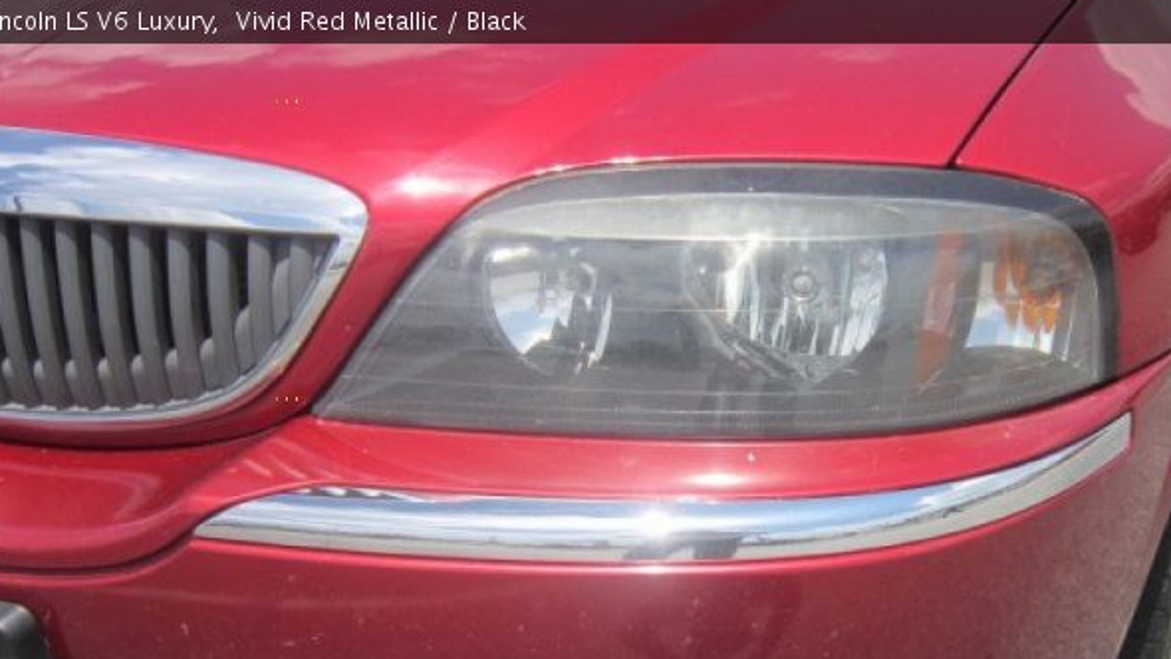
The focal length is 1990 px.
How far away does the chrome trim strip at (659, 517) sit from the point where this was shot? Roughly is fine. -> 118 cm
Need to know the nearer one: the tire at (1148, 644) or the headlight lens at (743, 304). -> The headlight lens
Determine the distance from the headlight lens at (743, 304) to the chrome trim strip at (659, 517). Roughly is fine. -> 14 cm
